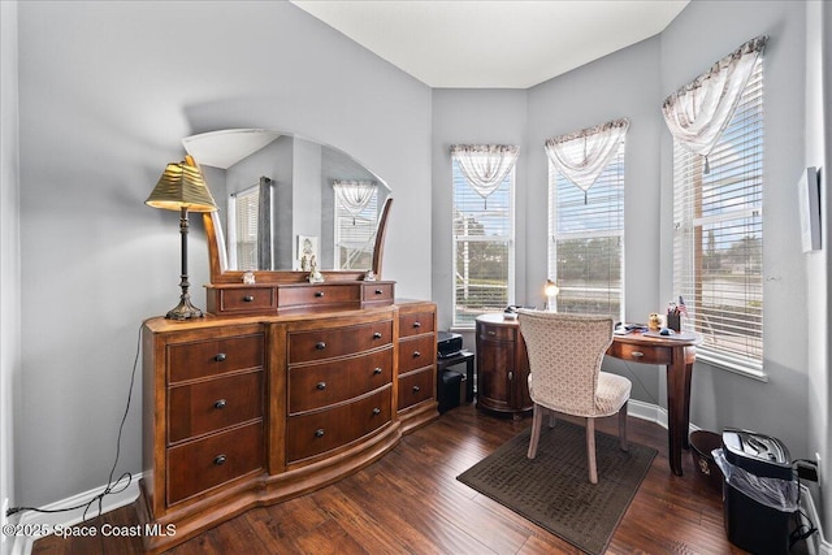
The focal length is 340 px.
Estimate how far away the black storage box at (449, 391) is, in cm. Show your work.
Opposite edges: (448, 369), (444, 413)
Real span ≈ 40.6 cm
Apparent span = √((448 - 444)² + (413 - 369)²) = 44 px
Depth = focal length × real span / apparent span = 340 × 40.6 / 44 = 313.7 cm
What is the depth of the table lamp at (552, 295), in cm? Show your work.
Opposite edges: (552, 279), (550, 311)
Real span ≈ 30.2 cm
Apparent span = √((552 - 550)² + (311 - 279)²) = 32 px
Depth = focal length × real span / apparent span = 340 × 30.2 / 32 = 320.9 cm
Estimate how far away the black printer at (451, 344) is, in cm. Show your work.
Opposite edges: (446, 331), (446, 357)
Real span ≈ 24.8 cm
Apparent span = 357 - 331 = 26 px
Depth = focal length × real span / apparent span = 340 × 24.8 / 26 = 324.3 cm
